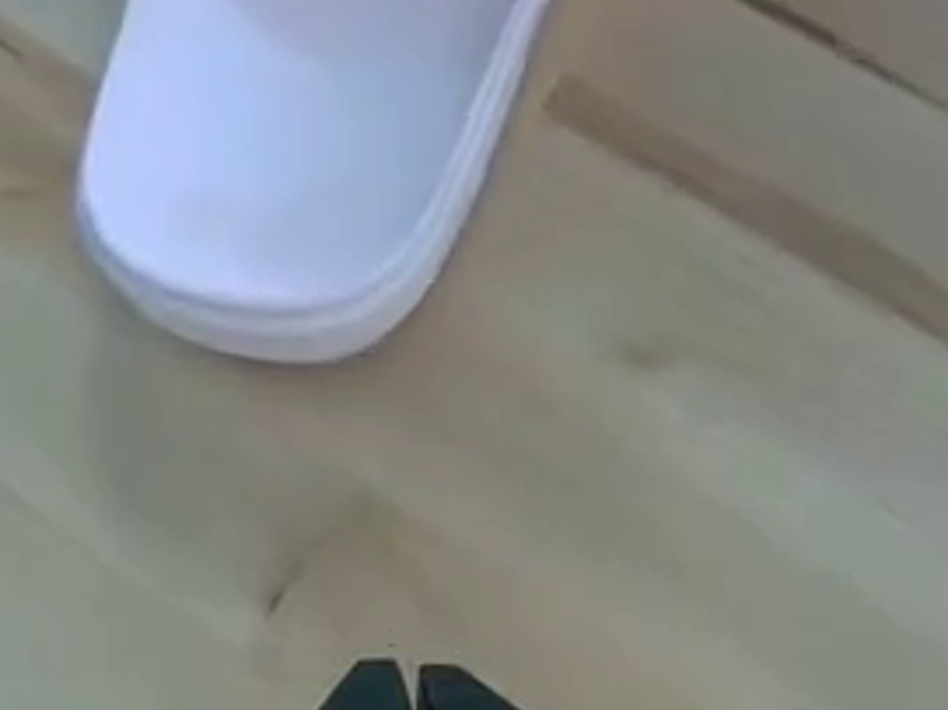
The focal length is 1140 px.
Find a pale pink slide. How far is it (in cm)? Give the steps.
Location: (337, 8)
Endpoints: (119, 31), (490, 148)
Apparent size = √((490 − 119)² + (148 − 31)²) = 389 px
Physical size ≈ 8.7 cm
Distance = focal length × physical size / apparent size = 1140 × 8.7 / 389 = 25.5 cm
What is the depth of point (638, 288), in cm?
23.8
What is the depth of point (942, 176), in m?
0.234
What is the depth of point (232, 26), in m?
0.250
